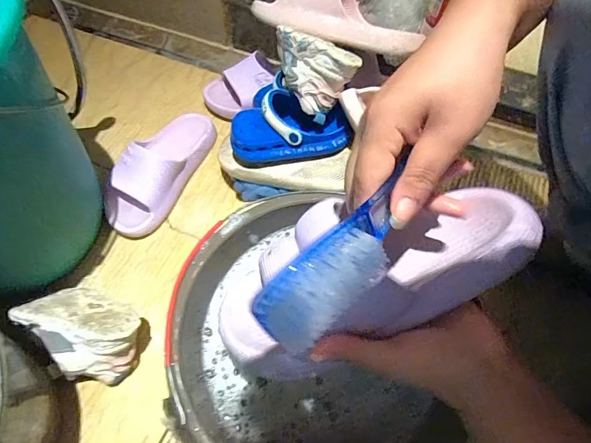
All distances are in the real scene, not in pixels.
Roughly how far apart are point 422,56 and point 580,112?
140mm

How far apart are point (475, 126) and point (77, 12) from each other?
98.8cm

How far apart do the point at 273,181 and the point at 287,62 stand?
156 millimetres

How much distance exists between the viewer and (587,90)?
25.8 cm

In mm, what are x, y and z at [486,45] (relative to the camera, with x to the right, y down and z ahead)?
(107, -99, 211)

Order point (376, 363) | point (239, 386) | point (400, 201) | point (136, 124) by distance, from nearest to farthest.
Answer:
point (400, 201), point (376, 363), point (239, 386), point (136, 124)

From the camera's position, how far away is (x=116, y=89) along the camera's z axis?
2.383 ft

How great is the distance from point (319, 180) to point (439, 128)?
0.898ft

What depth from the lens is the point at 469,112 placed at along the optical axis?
21.1 cm

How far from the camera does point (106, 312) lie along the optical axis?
0.449m

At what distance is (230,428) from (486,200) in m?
0.303

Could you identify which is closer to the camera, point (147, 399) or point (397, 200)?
point (397, 200)

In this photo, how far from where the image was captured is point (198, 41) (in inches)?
31.96

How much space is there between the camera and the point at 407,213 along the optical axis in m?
0.231

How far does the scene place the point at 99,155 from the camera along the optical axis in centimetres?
63.5

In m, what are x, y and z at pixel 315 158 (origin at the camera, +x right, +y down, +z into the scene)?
(0.026, -0.083, 0.493)

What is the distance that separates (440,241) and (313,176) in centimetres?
21.7

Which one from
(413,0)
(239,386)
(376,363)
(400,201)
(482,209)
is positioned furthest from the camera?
(413,0)

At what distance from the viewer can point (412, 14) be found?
2.053 ft

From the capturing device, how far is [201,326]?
388 mm

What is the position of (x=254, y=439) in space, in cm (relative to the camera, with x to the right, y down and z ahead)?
(-3.8, 20.1, 34.7)

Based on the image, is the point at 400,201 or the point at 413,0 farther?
the point at 413,0

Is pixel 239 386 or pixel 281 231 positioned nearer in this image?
pixel 239 386
